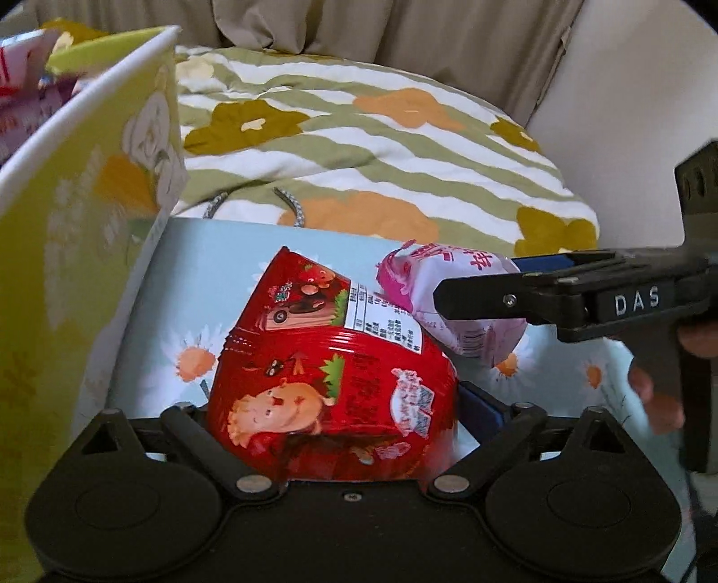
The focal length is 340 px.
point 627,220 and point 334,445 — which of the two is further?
point 627,220

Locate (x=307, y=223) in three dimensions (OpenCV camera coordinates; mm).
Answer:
(-66, -129, 470)

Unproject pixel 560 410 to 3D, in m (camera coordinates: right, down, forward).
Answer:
(0.143, 0.068, 0.191)

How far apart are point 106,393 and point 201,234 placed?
0.390 feet

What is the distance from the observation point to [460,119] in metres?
0.757

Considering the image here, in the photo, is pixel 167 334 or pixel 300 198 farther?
pixel 300 198

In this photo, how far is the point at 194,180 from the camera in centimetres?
46.1

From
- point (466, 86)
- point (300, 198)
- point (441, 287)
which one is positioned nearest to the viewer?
point (441, 287)

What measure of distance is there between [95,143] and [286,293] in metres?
0.092

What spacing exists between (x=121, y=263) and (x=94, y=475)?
0.112 m

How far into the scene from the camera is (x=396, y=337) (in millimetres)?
112

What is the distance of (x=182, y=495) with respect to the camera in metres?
0.051

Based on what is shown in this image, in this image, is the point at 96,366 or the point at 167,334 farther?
the point at 167,334

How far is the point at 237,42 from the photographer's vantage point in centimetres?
73.4

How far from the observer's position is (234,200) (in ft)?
1.541

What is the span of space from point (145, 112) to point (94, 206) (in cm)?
5.5

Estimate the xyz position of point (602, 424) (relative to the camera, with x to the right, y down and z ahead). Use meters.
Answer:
(0.073, 0.033, 0.073)

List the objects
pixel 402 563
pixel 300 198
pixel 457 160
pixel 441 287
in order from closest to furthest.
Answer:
pixel 402 563 < pixel 441 287 < pixel 300 198 < pixel 457 160

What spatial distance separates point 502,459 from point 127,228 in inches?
6.68

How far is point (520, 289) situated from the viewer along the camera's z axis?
11.1 centimetres

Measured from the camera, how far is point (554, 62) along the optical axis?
2.667 ft

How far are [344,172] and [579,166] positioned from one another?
0.850m

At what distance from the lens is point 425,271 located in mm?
146
